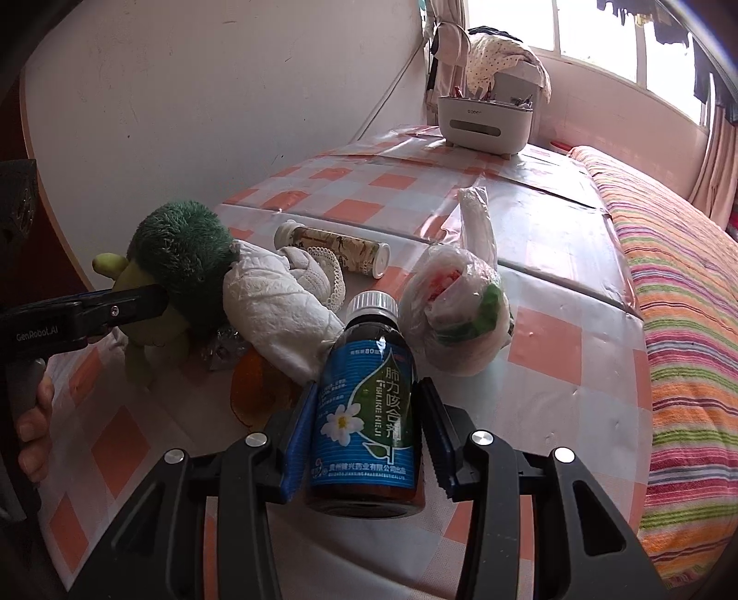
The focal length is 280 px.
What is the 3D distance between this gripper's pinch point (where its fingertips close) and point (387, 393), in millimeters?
35

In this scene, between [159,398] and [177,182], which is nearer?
[159,398]

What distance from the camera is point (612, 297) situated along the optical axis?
0.634ft

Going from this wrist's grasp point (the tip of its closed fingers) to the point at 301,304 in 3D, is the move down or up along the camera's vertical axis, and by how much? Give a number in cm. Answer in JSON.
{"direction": "up", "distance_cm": 4.1}

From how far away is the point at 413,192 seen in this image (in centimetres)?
34.7

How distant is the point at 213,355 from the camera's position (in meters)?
0.168

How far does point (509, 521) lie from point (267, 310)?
0.370ft

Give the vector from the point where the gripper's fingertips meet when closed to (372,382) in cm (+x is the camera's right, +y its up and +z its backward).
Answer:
(0.0, 1.3, 3.2)

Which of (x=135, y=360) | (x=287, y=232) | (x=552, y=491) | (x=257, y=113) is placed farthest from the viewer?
(x=257, y=113)

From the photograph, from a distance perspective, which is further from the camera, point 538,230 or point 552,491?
point 538,230

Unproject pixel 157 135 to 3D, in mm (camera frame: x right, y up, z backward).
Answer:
(-418, 355, -359)

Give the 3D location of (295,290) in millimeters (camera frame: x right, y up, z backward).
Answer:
(-33, 11, -124)

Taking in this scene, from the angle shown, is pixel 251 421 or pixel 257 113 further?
pixel 257 113

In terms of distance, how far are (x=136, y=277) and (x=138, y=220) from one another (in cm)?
45.6

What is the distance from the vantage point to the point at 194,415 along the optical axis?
5.83 inches

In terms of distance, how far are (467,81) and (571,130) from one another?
106.3 cm

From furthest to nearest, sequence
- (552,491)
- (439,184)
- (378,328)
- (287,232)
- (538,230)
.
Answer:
(439,184)
(538,230)
(287,232)
(378,328)
(552,491)

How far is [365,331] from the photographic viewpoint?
11.5 cm

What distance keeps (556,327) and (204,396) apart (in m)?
0.251

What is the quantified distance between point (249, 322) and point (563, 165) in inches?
28.50

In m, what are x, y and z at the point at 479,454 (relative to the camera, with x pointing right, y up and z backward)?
(0.031, -0.039, -0.068)

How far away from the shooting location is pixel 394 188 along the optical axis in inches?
14.24

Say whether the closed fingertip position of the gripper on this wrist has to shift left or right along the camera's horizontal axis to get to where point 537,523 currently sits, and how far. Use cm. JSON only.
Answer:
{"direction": "right", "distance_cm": 4.7}

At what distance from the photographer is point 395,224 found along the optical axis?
28.7cm

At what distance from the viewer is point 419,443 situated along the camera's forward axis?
0.308ft

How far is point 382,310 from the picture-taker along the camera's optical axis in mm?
134

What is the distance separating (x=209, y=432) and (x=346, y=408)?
0.357 ft
